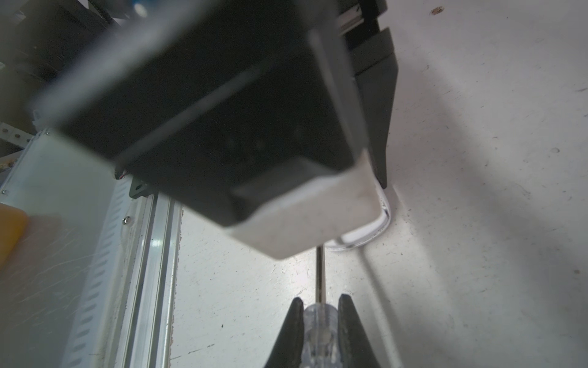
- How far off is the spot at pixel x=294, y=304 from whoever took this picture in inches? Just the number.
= 3.3
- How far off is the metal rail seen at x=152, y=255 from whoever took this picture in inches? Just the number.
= 8.5
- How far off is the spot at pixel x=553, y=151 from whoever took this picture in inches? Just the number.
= 4.9
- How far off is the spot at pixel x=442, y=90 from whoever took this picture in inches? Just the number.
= 6.7
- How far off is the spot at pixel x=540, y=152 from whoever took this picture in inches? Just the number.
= 5.0
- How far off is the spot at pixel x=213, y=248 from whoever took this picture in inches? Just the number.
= 7.5
